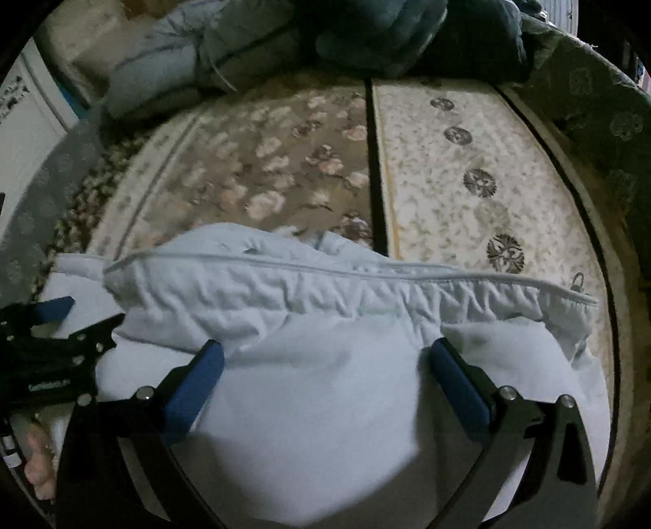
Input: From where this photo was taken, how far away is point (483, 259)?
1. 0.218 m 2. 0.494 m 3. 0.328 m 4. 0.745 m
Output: 1
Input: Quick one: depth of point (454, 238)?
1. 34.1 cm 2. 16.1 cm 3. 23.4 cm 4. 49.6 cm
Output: 3
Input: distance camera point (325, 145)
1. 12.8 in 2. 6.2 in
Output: 1
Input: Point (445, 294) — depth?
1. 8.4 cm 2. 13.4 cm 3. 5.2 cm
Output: 2
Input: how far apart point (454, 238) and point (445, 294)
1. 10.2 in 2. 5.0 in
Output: 2
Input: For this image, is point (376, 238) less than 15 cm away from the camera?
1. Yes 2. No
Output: 2
